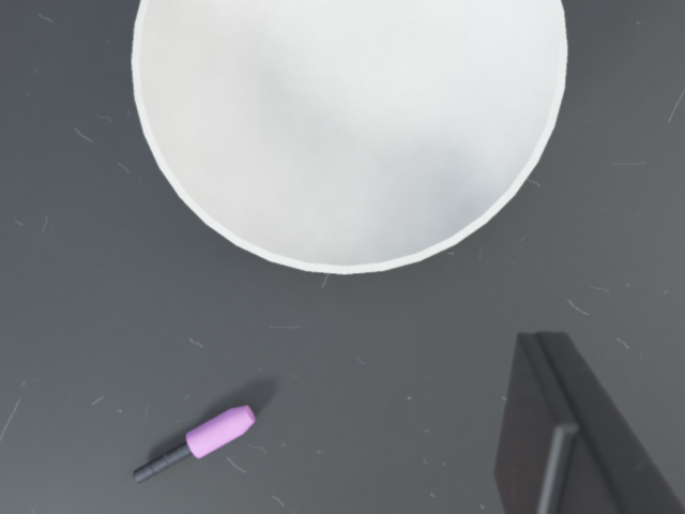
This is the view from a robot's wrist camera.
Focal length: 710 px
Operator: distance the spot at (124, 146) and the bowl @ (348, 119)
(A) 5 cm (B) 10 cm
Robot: (B) 10 cm
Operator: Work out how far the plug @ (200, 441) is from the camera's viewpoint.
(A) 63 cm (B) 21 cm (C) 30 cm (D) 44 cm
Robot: (C) 30 cm
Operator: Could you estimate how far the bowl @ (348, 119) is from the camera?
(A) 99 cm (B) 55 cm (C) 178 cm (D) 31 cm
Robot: (D) 31 cm
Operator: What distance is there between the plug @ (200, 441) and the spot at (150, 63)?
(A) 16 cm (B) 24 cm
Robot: (A) 16 cm
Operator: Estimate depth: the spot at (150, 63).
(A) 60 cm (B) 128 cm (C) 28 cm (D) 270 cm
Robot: (C) 28 cm
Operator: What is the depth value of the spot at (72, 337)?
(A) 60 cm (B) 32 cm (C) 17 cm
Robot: (B) 32 cm
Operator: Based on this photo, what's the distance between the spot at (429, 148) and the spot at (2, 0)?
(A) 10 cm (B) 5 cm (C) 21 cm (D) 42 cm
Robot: (C) 21 cm
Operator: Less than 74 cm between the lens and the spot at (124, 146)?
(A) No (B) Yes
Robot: (B) Yes
